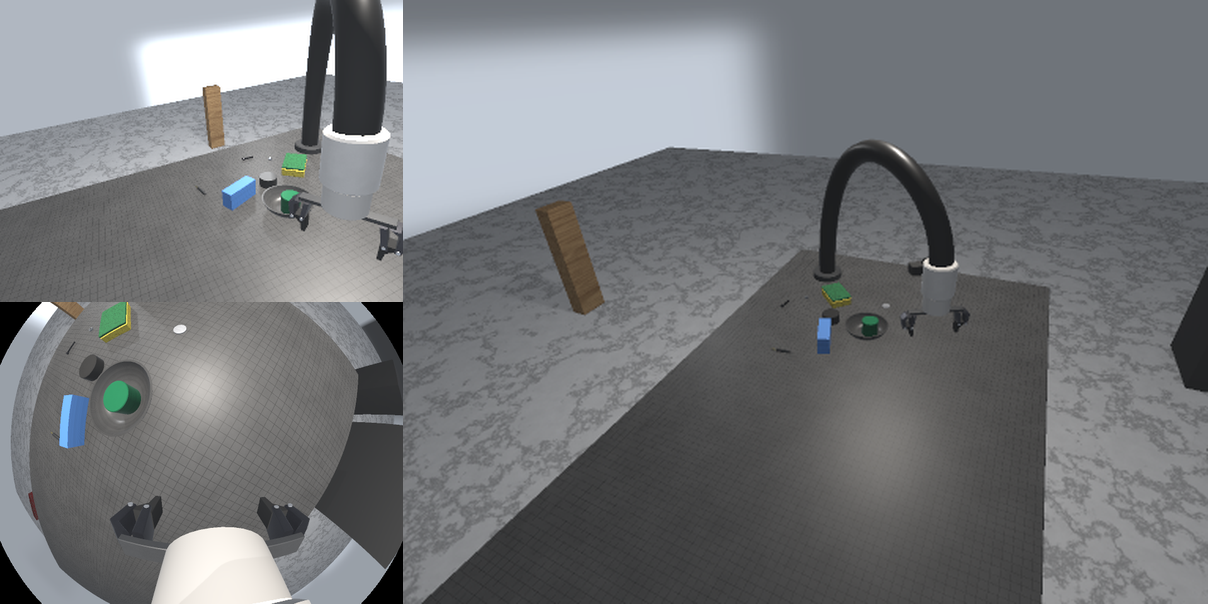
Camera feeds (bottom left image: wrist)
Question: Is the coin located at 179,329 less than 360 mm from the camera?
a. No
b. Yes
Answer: b

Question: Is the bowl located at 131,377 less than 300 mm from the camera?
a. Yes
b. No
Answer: a

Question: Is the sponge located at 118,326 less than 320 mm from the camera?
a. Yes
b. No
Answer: a

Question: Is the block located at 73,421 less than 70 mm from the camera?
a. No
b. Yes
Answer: a

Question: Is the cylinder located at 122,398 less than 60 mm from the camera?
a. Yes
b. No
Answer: b

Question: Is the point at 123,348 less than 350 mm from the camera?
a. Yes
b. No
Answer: a

